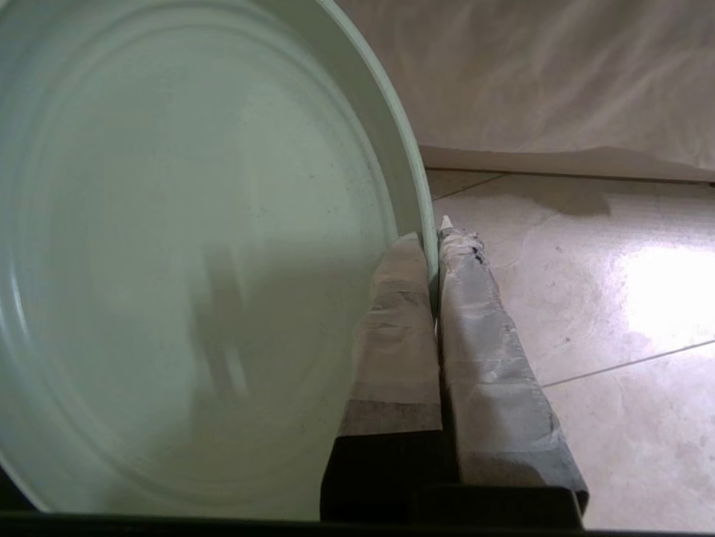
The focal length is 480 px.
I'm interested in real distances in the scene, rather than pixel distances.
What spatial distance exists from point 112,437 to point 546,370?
0.634 m

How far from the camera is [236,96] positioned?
16.2 cm

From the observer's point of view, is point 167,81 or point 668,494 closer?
point 167,81

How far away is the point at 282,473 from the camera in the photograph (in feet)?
0.569

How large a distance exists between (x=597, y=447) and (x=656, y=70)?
545mm

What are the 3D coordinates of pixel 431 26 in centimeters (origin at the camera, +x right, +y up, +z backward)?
(5.1, 16.6, -32.5)

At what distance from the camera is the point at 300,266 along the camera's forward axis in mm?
166

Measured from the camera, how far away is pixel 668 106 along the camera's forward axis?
349 mm

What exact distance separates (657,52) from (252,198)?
0.972 feet

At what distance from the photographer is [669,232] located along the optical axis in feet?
2.127

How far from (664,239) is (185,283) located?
68.9cm

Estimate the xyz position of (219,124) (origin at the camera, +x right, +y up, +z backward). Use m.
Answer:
(-0.046, 0.049, -0.166)

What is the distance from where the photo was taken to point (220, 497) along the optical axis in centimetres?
18.0

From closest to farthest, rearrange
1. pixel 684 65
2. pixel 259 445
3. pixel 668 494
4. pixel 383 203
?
pixel 383 203 → pixel 259 445 → pixel 684 65 → pixel 668 494

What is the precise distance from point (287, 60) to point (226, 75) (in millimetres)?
23

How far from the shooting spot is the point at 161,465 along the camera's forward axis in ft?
0.618

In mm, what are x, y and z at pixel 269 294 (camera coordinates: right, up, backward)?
(-30, -9, -171)

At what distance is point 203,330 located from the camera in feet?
0.595

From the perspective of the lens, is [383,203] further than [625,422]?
No

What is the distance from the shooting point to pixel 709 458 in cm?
61.5

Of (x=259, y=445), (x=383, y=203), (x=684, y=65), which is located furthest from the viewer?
(x=684, y=65)

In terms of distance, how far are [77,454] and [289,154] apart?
0.140 m

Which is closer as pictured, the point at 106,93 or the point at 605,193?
the point at 106,93
